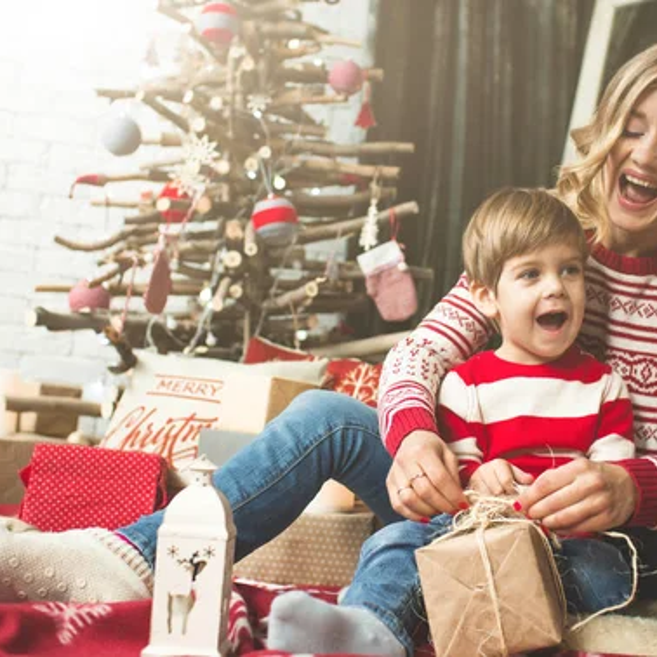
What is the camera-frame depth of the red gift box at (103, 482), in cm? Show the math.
Edges: (23, 486), (167, 490)
True size across the line of sight: about 25.8 cm
Apparent size = sqrt((167 - 23)^2 + (490 - 486)^2) = 144 px
Focal length: about 990 px
Depth = focal length * true size / apparent size = 990 * 25.8 / 144 = 177.4 cm
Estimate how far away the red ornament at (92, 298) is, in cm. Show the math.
Edges: (68, 296), (111, 296)
True size across the line of sight: about 12.4 cm
Apparent size = 111 - 68 = 43 px
Depth = focal length * true size / apparent size = 990 * 12.4 / 43 = 285.5 cm
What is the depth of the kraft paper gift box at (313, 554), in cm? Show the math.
Edges: (233, 567), (356, 565)
True size across the line of sight: about 22.5 cm
Apparent size = sqrt((356 - 233)^2 + (567 - 565)^2) = 123 px
Depth = focal length * true size / apparent size = 990 * 22.5 / 123 = 181.1 cm
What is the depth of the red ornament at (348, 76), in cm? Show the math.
Edges: (327, 78), (365, 78)
True size across the line of sight: about 11.2 cm
Apparent size = 365 - 327 = 38 px
Depth = focal length * true size / apparent size = 990 * 11.2 / 38 = 291.8 cm
